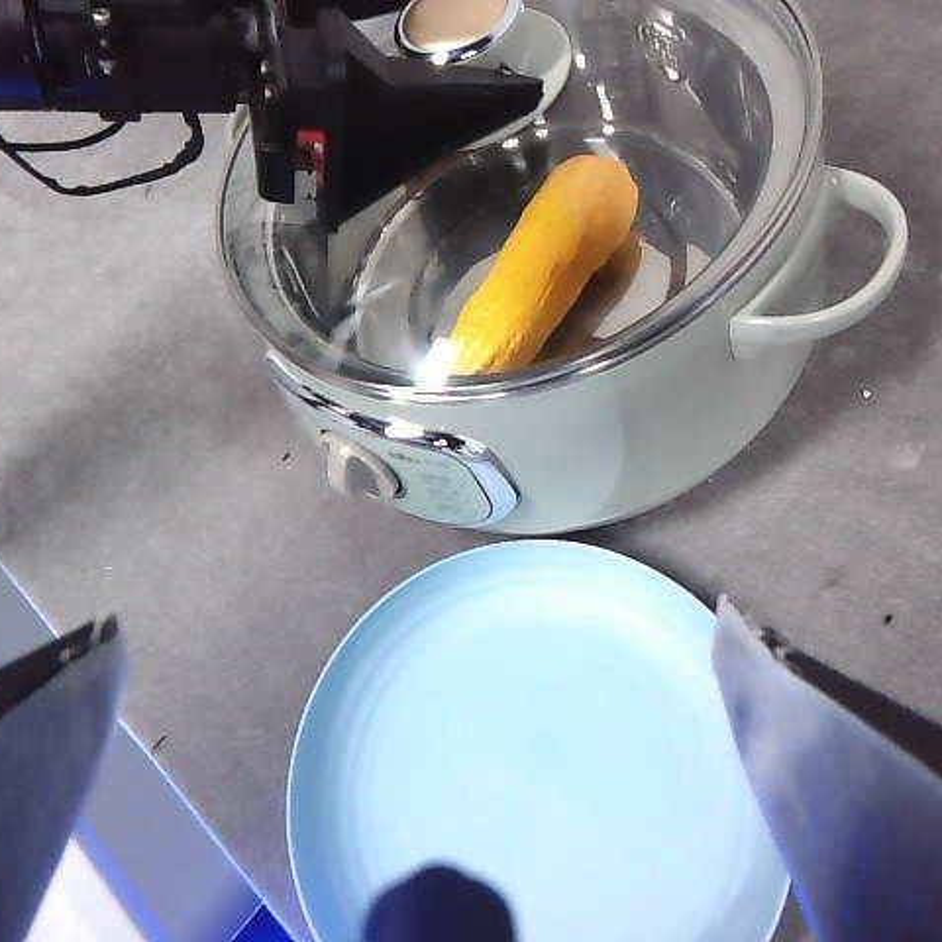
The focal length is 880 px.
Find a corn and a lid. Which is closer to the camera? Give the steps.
Corn: pixel (546, 265), depth: about 37.9 cm
Lid: pixel (646, 118), depth: about 41.8 cm
Compare the depths: 37.9 < 41.8
Closer to the camera: corn
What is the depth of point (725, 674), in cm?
11.6
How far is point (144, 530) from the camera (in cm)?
49.2
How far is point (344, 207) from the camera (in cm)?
32.6
